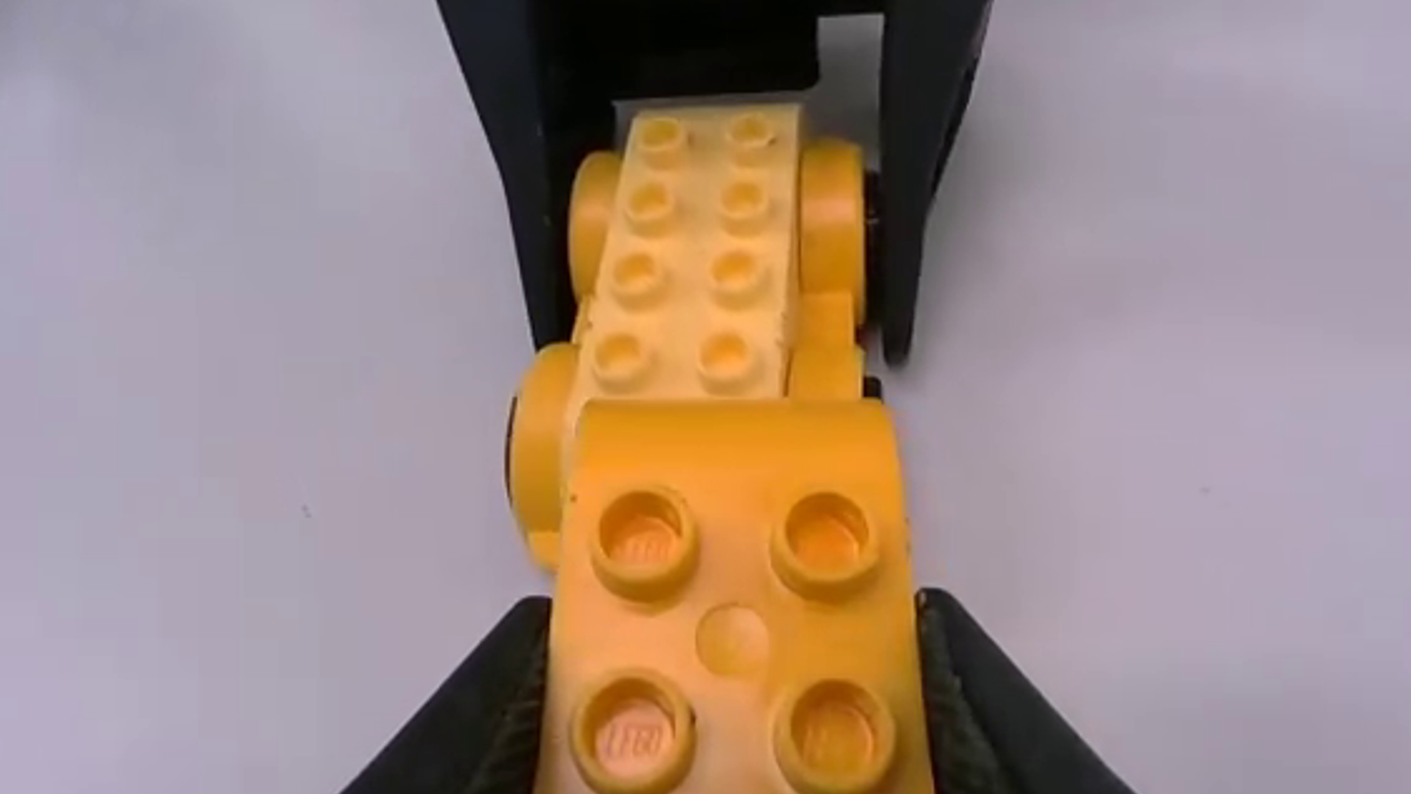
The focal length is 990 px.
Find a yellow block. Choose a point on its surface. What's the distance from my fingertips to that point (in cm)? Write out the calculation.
Where the fingertips would meet: pixel (730, 649), depth ≈ 9.5 cm
Yellow block: pixel (734, 729), depth ≈ 7.9 cm
Ahead = object depth - fingertip depth = 7.9 - 9.5 = -1.6 cm
Right of the fingertips ≈ 0.0 cm
Down from the fingertips ≈ 0.1 cm
Straight-line distance = sqrt(ahead^2 + right^2 + down^2) = sqrt((-1.6)^2 + 0.0^2 + 0.1^2) = 1.6 cm
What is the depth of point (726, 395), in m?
0.145
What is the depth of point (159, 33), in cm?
30.2
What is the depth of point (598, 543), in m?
0.085
